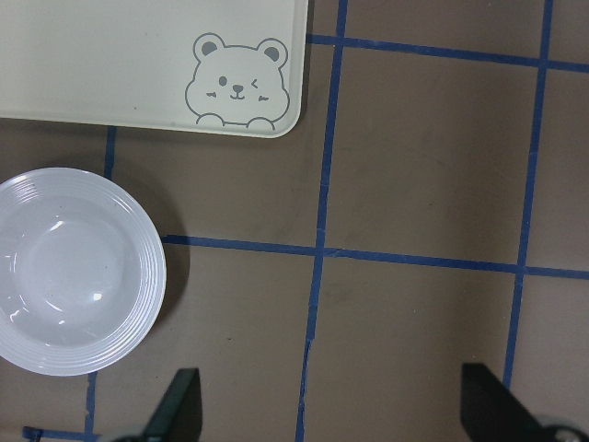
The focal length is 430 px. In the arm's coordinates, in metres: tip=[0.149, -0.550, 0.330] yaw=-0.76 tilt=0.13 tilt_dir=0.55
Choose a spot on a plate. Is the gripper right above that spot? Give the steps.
Plate: pixel (75, 271)
Going straight down, the gripper lands at: (298, 276)
Offset right in the picture ≈ -0.251 m
Offset up in the picture ≈ 0.013 m
Picture right, in the arm's axes = (cos(yaw), sin(yaw)) = (cos(-0.76), sin(-0.76)) = (0.725, -0.689)
Picture up, in the arm's axes = (-sin(yaw), cos(yaw)) = (0.689, 0.725)
Move = offset right × picture right + offset up × picture up = -0.251 × (0.725, -0.689) + 0.013 × (0.689, 0.725) = (-0.173, 0.182) m
Target = tip + move = (0.149, -0.550) + (-0.173, 0.182) = (-0.024, -0.368) m
Length of the move = √((-0.173)² + 0.182²) = 0.251 m
Lined up (within 0.02 m)? 0.251 ≥ 0.02, so no
